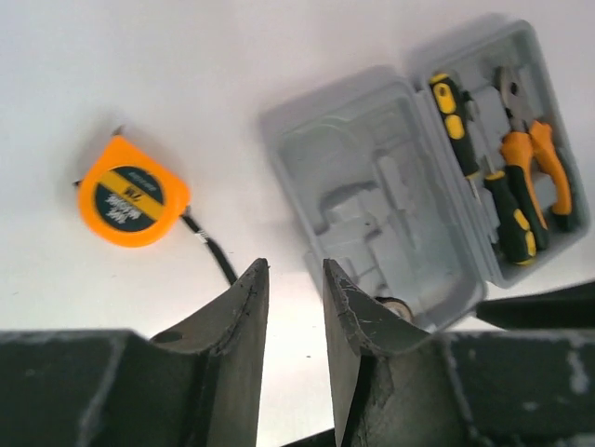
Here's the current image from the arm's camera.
For someone standing in front of the camera and facing it, is the screwdriver at (449, 100) to their left or right?
[A] right
[B] left
Answer: [B] left
Which way, left or right, is the correct direction to pan the camera to centre the screwdriver at (449, 100)?
[A] left
[B] right
Answer: [B] right
